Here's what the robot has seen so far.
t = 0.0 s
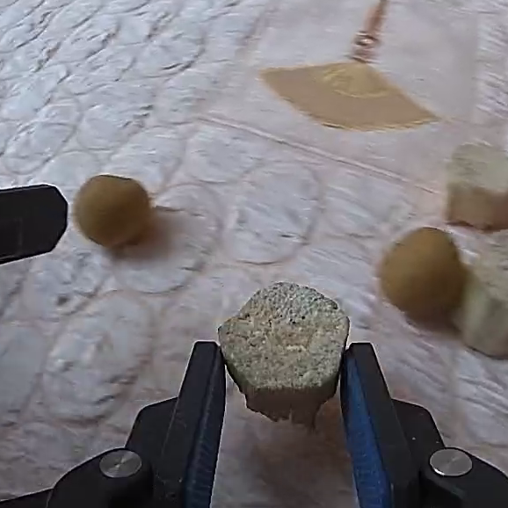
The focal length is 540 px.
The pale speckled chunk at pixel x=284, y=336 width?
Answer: Approx. 3 centimetres
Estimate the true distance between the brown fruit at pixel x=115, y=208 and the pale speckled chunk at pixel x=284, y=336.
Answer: Approx. 8 centimetres
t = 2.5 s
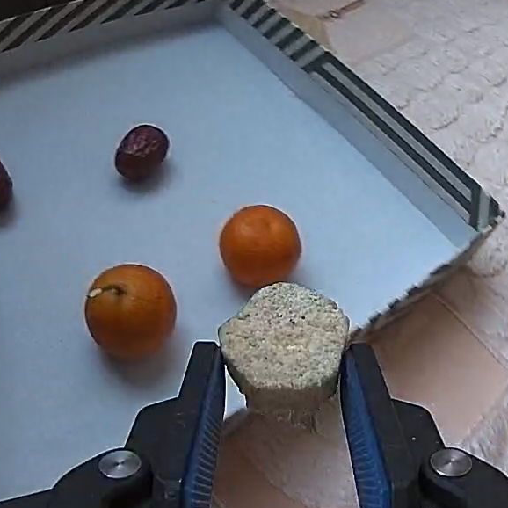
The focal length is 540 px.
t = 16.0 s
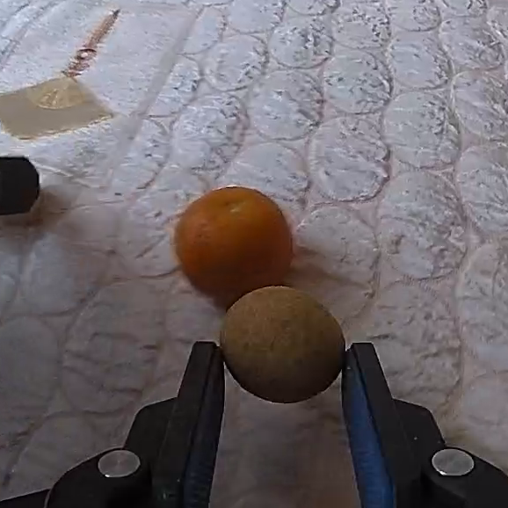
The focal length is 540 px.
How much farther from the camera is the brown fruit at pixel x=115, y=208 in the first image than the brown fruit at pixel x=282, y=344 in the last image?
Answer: 5 centimetres
